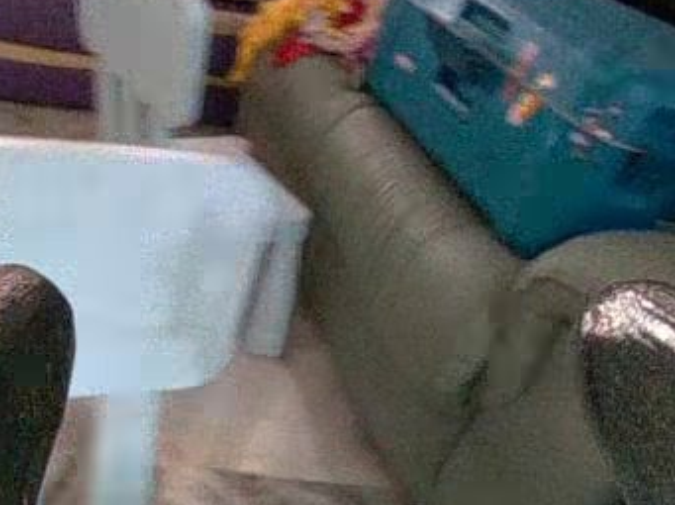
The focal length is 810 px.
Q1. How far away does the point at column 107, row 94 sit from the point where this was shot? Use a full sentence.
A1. Along the camera's viewing axis, the point at column 107, row 94 is 1.195 m out.

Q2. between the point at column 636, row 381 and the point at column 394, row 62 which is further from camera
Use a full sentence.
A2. From the camera's viewpoint, the farther of the point at column 636, row 381 and the point at column 394, row 62 is the point at column 394, row 62.

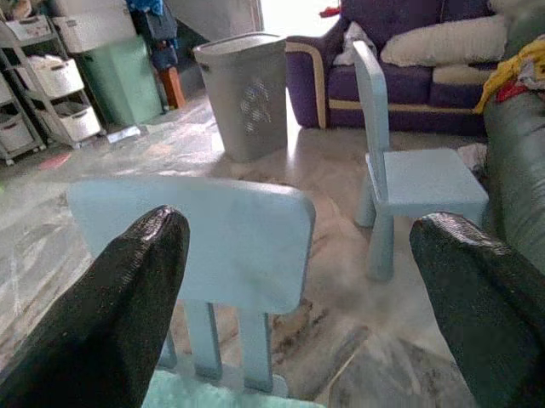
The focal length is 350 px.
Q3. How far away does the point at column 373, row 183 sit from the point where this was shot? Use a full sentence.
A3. Along the camera's viewing axis, the point at column 373, row 183 is 0.985 m out.

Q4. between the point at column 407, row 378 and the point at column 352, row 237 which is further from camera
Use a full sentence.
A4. From the camera's viewpoint, the farther of the point at column 407, row 378 and the point at column 352, row 237 is the point at column 352, row 237.

